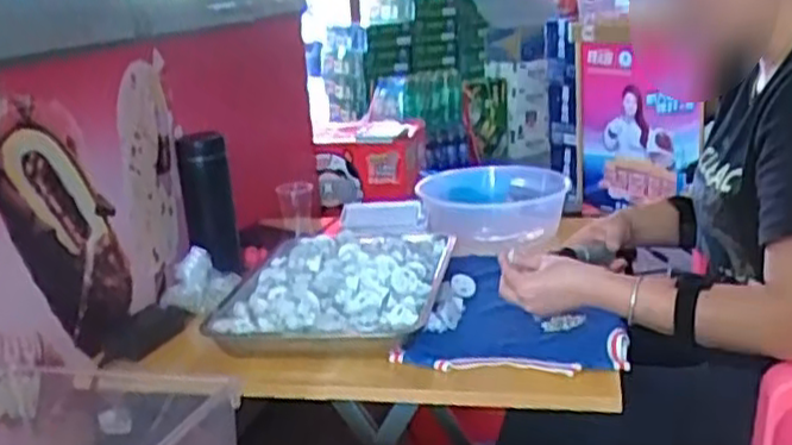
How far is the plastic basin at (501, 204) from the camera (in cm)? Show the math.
Endpoints: (414, 192), (570, 185)
True size ≈ 26.9 cm
Size in pixels = √((570 - 414)² + (192 - 185)²) = 156 px
Focal length ≈ 810 px
Depth = focal length · true size / size in pixels = 810 · 26.9 / 156 = 139.7 cm
